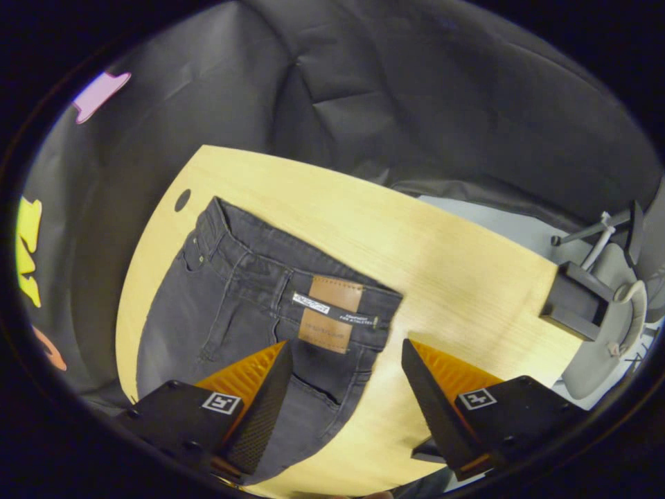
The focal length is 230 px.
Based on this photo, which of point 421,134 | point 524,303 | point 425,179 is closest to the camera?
point 524,303

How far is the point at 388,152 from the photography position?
2.613 feet

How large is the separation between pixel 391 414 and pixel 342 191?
0.747 ft

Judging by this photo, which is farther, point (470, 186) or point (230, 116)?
point (470, 186)

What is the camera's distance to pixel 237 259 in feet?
0.707

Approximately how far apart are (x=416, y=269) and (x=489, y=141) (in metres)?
0.731

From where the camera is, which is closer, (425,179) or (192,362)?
(192,362)

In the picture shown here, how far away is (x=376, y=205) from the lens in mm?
185

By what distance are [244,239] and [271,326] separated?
10.7cm

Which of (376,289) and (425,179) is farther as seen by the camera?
(425,179)

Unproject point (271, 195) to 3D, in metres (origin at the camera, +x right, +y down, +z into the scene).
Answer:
(-0.073, -0.073, 0.249)

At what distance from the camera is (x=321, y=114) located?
672 mm

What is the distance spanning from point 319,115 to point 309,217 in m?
0.706

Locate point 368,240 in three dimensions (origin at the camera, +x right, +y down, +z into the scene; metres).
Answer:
(0.029, -0.009, 0.178)

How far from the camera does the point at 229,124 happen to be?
475mm

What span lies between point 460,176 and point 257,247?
85.8 centimetres

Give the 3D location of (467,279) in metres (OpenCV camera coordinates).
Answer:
(0.097, 0.024, 0.138)

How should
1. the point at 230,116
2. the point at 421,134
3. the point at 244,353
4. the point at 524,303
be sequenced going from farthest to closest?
the point at 421,134 → the point at 230,116 → the point at 244,353 → the point at 524,303

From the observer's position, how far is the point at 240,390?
7.7cm

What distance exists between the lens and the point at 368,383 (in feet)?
0.460

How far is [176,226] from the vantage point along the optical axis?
34.3 cm

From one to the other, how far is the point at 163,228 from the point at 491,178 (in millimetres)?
1065

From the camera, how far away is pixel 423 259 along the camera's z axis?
0.512 feet
